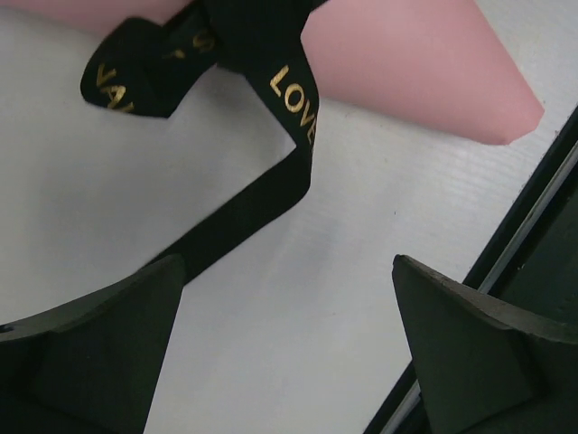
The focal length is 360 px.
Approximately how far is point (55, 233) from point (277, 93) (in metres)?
0.143

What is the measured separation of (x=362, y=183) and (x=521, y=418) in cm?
15.1

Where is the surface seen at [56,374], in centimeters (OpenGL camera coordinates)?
(-4.7, -3.0, -7.0)

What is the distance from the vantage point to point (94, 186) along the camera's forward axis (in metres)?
0.179

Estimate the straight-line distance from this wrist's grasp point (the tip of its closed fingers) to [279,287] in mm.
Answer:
80

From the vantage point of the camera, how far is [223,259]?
210 mm

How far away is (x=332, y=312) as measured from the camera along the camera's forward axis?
0.796 ft

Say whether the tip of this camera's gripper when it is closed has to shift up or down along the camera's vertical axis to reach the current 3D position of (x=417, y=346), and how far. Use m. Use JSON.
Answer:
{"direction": "down", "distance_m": 0.025}

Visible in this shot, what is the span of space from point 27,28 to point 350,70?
0.137 meters

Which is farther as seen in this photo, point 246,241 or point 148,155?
point 246,241

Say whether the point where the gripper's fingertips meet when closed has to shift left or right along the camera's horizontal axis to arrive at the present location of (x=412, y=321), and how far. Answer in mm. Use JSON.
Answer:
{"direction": "right", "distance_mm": 45}

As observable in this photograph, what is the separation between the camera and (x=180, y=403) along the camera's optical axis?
9.87 inches

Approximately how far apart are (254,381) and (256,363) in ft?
0.058

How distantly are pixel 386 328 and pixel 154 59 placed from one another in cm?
22.4

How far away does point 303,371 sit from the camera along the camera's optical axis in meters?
0.260

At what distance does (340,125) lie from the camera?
0.624 feet

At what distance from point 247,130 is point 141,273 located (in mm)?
95

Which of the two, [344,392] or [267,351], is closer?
[267,351]

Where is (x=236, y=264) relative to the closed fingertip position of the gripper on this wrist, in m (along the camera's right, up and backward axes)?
(-0.031, -0.008, -0.063)

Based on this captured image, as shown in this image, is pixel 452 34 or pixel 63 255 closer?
pixel 452 34

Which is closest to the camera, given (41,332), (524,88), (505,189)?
(41,332)

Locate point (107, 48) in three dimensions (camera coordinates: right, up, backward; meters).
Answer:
(-0.061, 0.058, -0.117)

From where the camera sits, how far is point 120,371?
3.75 inches

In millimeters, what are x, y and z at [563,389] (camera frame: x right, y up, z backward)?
(44, -27, -57)

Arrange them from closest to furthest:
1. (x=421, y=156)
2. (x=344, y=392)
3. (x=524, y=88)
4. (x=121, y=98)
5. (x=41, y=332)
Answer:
(x=41, y=332)
(x=121, y=98)
(x=524, y=88)
(x=421, y=156)
(x=344, y=392)

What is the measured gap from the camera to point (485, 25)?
6.16 inches

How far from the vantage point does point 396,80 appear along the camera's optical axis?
0.151 m
